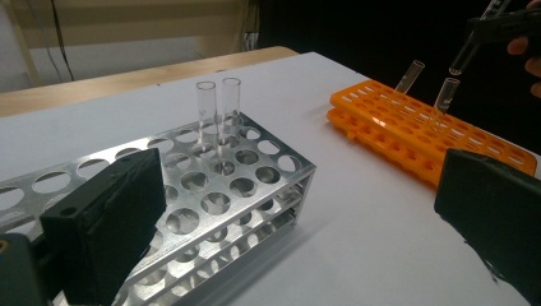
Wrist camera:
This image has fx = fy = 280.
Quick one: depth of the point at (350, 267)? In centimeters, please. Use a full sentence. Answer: The point at (350, 267) appears at a camera distance of 23.9 cm.
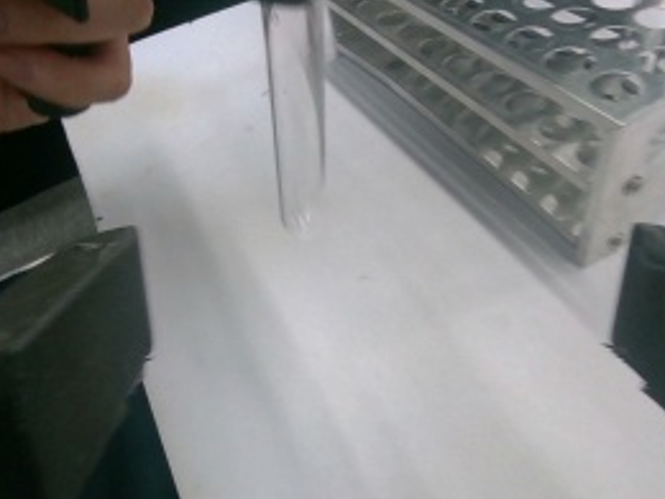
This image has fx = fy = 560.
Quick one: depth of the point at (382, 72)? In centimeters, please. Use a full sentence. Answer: The point at (382, 72) appears at a camera distance of 33.8 cm.
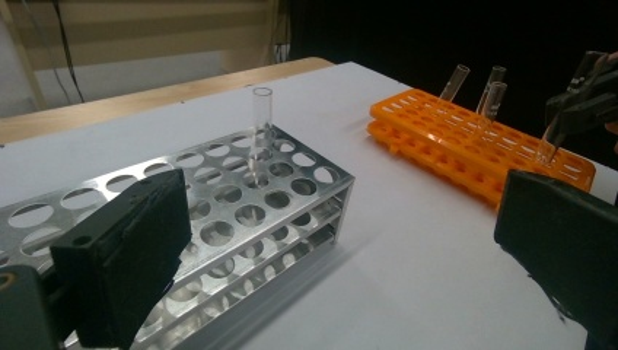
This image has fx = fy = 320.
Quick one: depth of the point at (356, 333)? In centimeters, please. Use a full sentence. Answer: The point at (356, 333) appears at a camera distance of 21.9 cm.
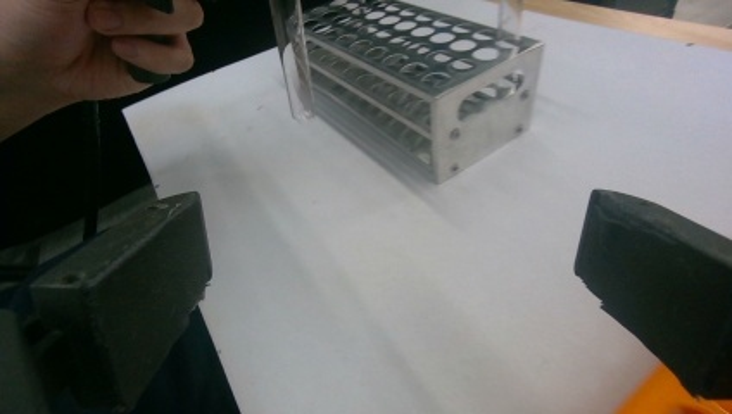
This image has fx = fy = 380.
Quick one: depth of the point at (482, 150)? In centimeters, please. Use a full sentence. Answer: The point at (482, 150) appears at a camera distance of 29.2 cm.
